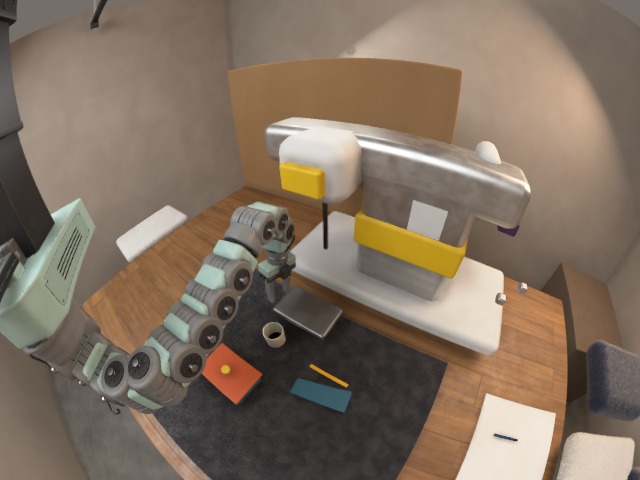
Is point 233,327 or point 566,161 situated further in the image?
point 566,161

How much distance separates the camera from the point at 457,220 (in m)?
0.566

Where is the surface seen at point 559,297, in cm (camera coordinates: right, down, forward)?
(169.1, 40.6, 107.9)

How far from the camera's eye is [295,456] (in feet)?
1.594

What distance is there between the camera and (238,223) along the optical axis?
0.486 metres

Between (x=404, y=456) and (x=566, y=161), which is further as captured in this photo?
(x=566, y=161)

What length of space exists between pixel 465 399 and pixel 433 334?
0.268 m

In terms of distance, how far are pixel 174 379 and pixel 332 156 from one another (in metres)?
0.571

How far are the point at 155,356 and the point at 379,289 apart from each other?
2.340 feet

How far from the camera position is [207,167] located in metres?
2.523

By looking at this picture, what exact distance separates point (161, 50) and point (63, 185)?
1.502m

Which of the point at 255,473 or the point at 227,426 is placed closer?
the point at 255,473

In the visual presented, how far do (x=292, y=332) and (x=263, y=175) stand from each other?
3.616 feet

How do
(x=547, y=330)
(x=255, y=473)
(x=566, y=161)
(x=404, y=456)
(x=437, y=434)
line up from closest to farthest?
(x=255, y=473) → (x=404, y=456) → (x=437, y=434) → (x=547, y=330) → (x=566, y=161)

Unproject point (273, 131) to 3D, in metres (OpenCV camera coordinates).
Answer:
(-0.155, -0.362, 0.744)

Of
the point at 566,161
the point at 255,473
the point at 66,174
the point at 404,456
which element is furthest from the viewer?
the point at 66,174

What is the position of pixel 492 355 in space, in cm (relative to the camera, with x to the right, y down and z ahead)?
(65.1, 43.6, 68.0)

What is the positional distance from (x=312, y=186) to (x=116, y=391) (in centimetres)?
61.0

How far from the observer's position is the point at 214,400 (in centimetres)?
60.7

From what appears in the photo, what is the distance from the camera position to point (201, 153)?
237.8cm

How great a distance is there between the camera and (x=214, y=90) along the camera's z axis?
7.078 feet

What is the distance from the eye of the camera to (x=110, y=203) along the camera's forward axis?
164.8 centimetres

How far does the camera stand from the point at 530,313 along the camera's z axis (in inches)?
30.86
